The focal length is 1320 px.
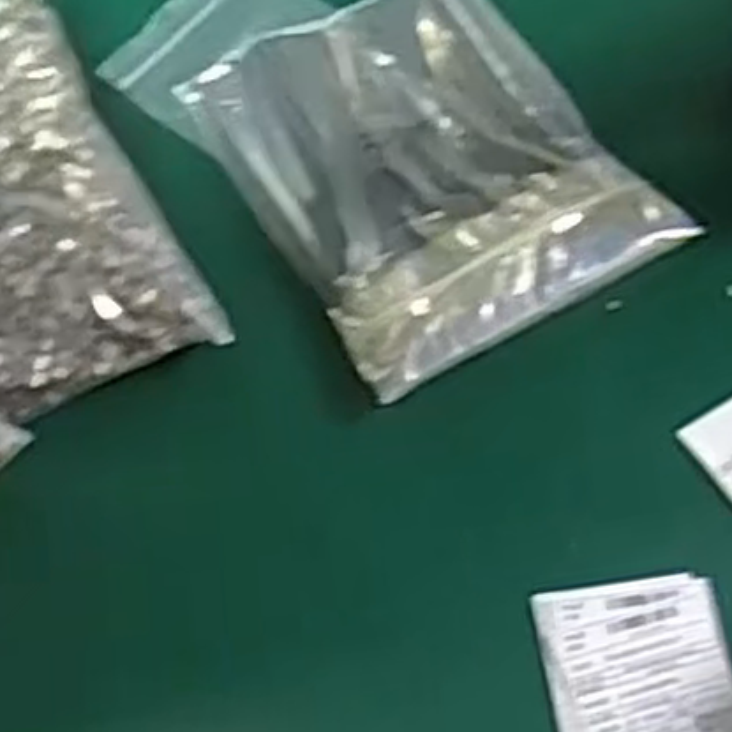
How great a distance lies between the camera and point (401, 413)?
0.52 meters

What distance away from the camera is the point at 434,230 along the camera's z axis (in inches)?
21.44

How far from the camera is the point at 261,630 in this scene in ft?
1.58

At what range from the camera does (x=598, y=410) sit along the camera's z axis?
52.9 cm

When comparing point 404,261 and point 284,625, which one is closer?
point 284,625

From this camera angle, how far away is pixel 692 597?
49.0cm

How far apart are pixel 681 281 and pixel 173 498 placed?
23.2 centimetres

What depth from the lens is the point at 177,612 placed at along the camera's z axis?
0.48 m

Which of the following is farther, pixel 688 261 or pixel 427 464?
pixel 688 261

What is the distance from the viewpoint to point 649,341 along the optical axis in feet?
1.79

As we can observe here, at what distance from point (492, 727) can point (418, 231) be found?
0.20m

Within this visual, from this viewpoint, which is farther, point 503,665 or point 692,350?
point 692,350

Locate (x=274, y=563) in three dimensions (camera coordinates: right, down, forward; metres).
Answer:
(-0.035, 0.075, 0.494)

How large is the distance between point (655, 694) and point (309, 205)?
0.802 feet

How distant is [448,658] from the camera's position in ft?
1.57

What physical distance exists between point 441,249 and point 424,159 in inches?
1.99

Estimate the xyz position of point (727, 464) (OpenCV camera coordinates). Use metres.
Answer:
(0.142, 0.039, 0.514)

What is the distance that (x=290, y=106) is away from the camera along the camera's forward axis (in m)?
0.58

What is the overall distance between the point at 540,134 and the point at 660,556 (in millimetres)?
197

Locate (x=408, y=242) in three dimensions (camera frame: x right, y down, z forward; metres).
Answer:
(0.017, -0.051, 0.544)

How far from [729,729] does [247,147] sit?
0.31m
